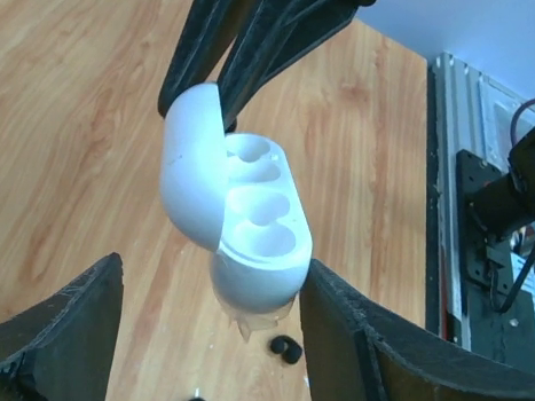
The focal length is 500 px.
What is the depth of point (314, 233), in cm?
49.6
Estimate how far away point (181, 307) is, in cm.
40.2
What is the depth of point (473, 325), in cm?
51.9
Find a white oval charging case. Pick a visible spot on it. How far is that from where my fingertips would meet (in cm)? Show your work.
Where the fingertips would meet: at (210, 267), depth ≈ 14.9 cm
White oval charging case: at (268, 261), depth ≈ 11.1 cm
Forward = object depth - fingertip depth = 11.1 - 14.9 = -3.8 cm
Right of the fingertips ≈ 1.3 cm
Down from the fingertips ≈ -0.6 cm
Distance = sqrt(forward^2 + right^2 + down^2) = sqrt((-3.8)^2 + 1.3^2 + (-0.6)^2) = 4.1 cm
